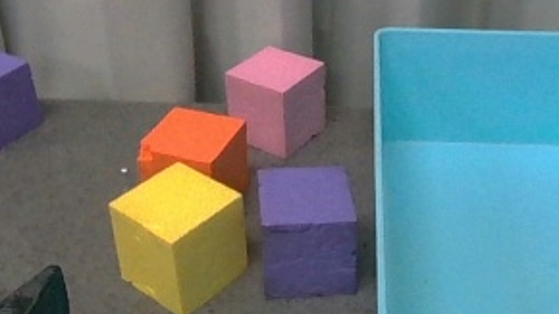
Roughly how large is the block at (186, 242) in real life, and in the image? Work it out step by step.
True span ≈ 8.3 cm
Edge pixels: (144, 183), (220, 290)
Span in pixels = sqrt((220 - 144)^2 + (290 - 183)^2) = 131 px
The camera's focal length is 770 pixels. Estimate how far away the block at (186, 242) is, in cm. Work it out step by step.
Depth = focal length * true span / span in pixels = 770 * 8.3 / 131 = 48.8 cm
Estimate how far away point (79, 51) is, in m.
0.708
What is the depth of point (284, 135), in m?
0.627
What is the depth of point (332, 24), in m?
0.716
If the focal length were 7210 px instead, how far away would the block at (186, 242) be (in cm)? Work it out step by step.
Depth = focal length * true span / span in pixels = 7210 * 8.3 / 131 = 456.8 cm
